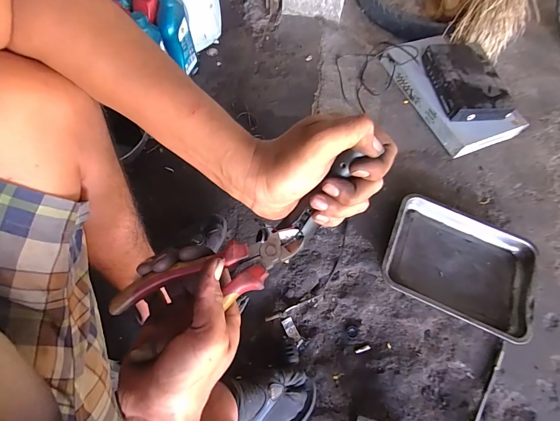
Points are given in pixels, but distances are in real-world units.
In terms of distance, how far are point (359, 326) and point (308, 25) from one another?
1009 mm

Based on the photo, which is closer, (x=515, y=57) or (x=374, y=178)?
(x=374, y=178)

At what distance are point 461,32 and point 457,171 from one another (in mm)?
463

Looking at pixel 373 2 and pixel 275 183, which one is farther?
pixel 373 2

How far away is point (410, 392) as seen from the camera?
2.189ft

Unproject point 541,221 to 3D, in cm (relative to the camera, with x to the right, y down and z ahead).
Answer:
(71.2, 2.9, 86.2)

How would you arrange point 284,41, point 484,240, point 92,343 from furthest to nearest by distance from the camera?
point 284,41 → point 484,240 → point 92,343

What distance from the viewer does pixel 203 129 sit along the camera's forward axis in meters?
0.26

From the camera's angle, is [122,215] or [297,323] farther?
[297,323]

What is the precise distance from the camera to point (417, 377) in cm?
68.3

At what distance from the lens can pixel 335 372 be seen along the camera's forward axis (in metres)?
0.68

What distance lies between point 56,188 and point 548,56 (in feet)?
5.18

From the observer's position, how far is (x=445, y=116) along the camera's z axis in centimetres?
91.0

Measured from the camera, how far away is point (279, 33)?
109.5 cm

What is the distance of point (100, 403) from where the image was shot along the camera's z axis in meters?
0.37

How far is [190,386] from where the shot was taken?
8.91 inches

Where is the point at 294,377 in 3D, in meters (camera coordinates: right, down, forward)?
(0.030, 0.331, 0.627)

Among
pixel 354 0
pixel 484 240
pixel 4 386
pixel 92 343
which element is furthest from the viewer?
pixel 354 0

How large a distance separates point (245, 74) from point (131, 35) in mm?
819

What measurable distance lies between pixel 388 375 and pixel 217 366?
22.36 inches

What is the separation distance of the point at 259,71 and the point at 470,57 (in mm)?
640

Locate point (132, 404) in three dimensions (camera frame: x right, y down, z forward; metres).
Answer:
(-0.113, 0.148, 0.242)

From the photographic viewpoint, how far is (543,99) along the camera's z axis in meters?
1.07
